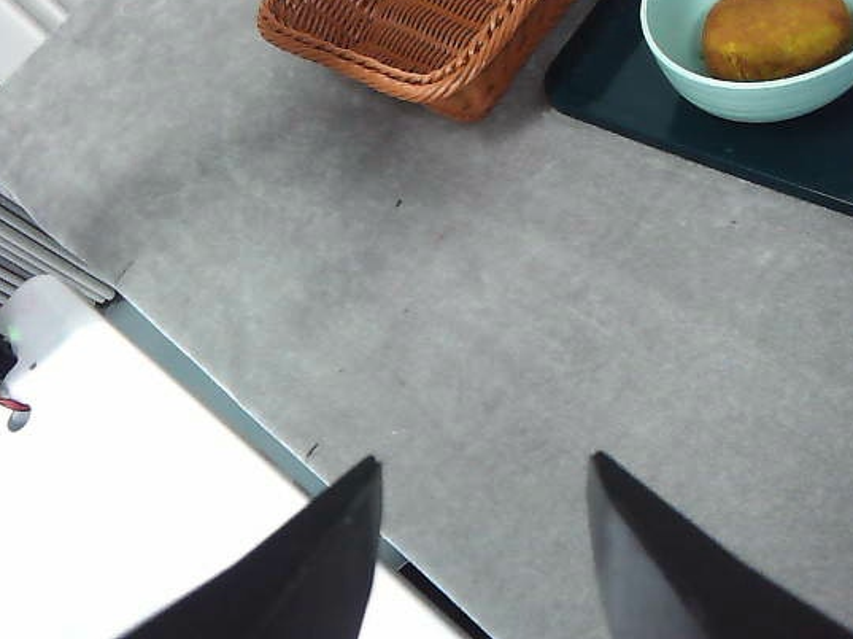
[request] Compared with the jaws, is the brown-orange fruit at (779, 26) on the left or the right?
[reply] right
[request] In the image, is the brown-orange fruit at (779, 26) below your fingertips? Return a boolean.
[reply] false
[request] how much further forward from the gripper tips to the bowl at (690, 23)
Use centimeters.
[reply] 31.1cm
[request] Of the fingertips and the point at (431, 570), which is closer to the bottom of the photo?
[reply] the point at (431, 570)
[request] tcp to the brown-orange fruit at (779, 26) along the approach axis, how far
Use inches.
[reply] 10.3in
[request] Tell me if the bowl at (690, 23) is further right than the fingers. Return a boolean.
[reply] true
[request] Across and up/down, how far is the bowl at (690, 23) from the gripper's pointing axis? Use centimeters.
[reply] right by 11.2cm, then up by 7.4cm
